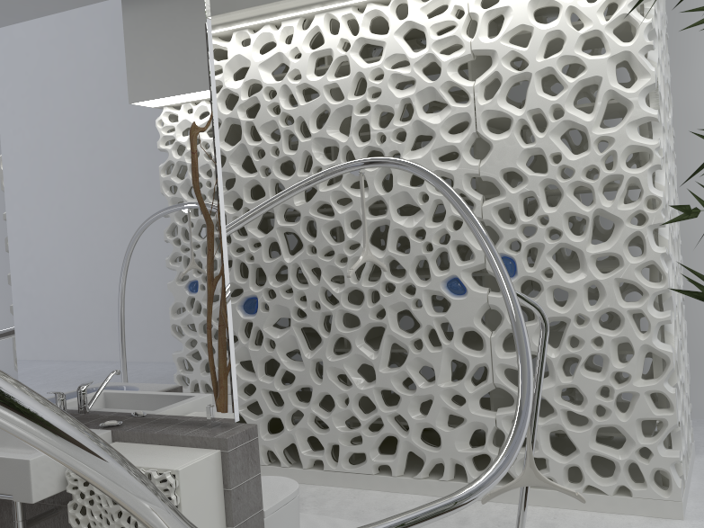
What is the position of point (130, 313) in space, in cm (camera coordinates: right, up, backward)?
(-86, -19, -309)

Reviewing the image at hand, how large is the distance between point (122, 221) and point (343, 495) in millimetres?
2772

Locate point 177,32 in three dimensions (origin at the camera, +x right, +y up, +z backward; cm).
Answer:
(-64, 85, -290)

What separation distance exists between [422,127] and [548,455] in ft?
6.85

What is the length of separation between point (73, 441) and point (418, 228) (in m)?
4.01

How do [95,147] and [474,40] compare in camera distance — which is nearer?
[95,147]

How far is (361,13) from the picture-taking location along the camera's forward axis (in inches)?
198

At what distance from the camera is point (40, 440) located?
1010mm

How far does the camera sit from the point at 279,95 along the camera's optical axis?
531 cm

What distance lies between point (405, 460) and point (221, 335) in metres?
2.58

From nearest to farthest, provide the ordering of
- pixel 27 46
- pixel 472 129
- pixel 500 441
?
pixel 27 46, pixel 472 129, pixel 500 441

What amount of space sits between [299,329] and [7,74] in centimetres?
268

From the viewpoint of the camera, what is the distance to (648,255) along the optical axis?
14.4ft

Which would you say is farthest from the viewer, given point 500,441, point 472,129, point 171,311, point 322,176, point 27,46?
point 500,441

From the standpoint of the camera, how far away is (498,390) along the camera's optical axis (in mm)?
5207

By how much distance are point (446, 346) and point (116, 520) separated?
2.65m

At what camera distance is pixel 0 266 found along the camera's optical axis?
978 cm

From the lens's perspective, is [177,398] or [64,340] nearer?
[177,398]

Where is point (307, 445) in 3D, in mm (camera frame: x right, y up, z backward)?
(-300, -1231, -5440)

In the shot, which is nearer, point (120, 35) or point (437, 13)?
point (120, 35)

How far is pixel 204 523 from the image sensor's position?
2.69 meters

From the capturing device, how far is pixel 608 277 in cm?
448

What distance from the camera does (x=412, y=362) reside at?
5.03 meters
